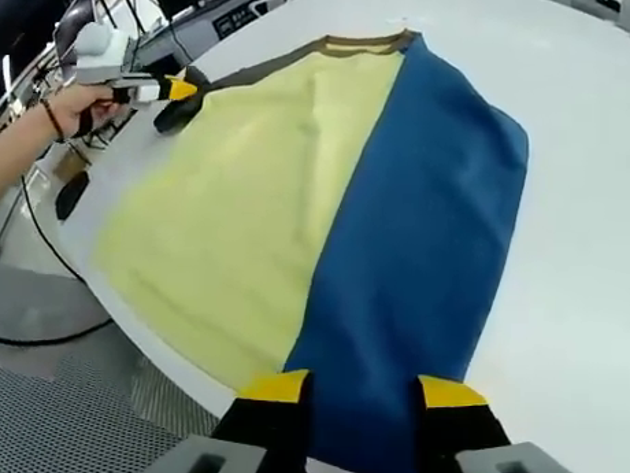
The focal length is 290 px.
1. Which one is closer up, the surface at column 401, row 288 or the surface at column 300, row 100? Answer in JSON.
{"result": "surface at column 401, row 288"}
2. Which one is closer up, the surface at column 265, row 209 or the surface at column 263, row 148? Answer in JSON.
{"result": "surface at column 265, row 209"}
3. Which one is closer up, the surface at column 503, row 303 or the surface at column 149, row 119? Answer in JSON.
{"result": "surface at column 503, row 303"}
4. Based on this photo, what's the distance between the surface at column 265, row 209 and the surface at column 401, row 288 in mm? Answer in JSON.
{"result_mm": 117}
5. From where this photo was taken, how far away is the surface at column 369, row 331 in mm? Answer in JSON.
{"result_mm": 145}
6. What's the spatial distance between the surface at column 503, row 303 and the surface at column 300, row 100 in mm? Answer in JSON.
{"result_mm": 261}
